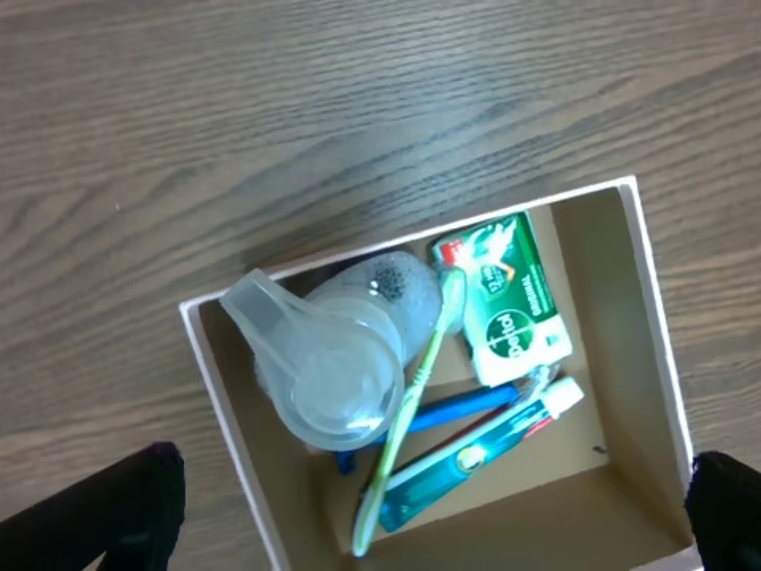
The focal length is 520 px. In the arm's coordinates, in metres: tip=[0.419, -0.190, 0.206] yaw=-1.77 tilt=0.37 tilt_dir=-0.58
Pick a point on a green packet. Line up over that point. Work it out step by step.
Green packet: at (506, 294)
Going straight down, the gripper lands at: (411, 383)
Gap right in the image ≈ 0.063 m
Gap up in the image ≈ 0.010 m
Image right, in the arm's axes = (cos(yaw), sin(yaw)) = (cos(-1.77), sin(-1.77)) = (-0.198, -0.980)
Image up, in the arm's axes = (-sin(yaw), cos(yaw)) = (0.980, -0.198)
Move = gap right · image right + gap up · image up = 0.063 · (-0.198, -0.980) + 0.010 · (0.980, -0.198) = (-0.003, -0.064) m
Goal = tip + move = (0.419, -0.190) + (-0.003, -0.064) = (0.416, -0.254) m
Distance to move = √((-0.003)² + (-0.064)²) = 0.064 m
Lined up before moving (within 0.02 m)? 0.064 ≥ 0.02, so no
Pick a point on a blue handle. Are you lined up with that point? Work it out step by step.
Blue handle: at (455, 410)
Going straight down, the gripper lands at: (411, 383)
Gap right in the image ≈ 0.039 m
Gap up in the image ≈ -0.062 m
Image right, in the arm's axes = (cos(yaw), sin(yaw)) = (cos(-1.77), sin(-1.77)) = (-0.198, -0.980)
Image up, in the arm's axes = (-sin(yaw), cos(yaw)) = (0.980, -0.198)
Move = gap right · image right + gap up · image up = 0.039 · (-0.198, -0.980) + (-0.062) · (0.980, -0.198) = (-0.068, -0.026) m
Goal = tip + move = (0.419, -0.190) + (-0.068, -0.026) = (0.351, -0.216) m
Distance to move = √((-0.068)² + (-0.026)²) = 0.073 m
Lined up (within 0.02 m)? 0.073 ≥ 0.02, so no
